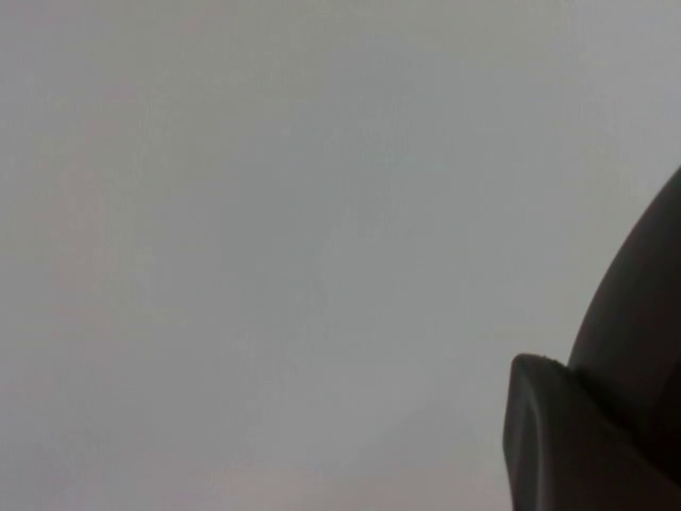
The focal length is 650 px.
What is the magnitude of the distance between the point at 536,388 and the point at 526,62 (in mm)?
270

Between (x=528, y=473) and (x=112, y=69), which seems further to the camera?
(x=112, y=69)

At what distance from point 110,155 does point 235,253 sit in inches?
3.09

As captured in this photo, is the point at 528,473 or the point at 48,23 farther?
the point at 48,23

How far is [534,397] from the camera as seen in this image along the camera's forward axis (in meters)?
0.098

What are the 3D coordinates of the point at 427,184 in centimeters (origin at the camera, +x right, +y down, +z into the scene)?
(4.4, -4.0, 33.6)

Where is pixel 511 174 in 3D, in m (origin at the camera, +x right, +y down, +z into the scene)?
(0.088, -0.046, 0.338)

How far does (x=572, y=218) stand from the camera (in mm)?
342

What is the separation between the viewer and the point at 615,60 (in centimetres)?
33.6

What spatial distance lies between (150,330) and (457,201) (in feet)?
0.567

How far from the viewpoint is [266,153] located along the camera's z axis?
1.082 feet

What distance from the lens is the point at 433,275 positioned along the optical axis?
13.43 inches

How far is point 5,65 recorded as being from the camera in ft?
1.041

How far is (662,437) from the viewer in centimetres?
9.2

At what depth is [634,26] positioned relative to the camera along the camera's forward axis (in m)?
0.335

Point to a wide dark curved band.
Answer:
(638,320)

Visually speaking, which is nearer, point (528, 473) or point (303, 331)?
point (528, 473)

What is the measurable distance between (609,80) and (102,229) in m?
0.270
